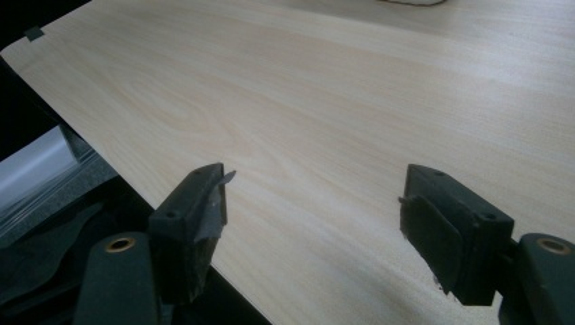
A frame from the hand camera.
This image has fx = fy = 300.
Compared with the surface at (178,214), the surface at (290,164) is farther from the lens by 110mm.
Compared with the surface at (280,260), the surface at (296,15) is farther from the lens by 146mm.
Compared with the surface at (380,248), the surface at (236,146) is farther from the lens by 59mm.
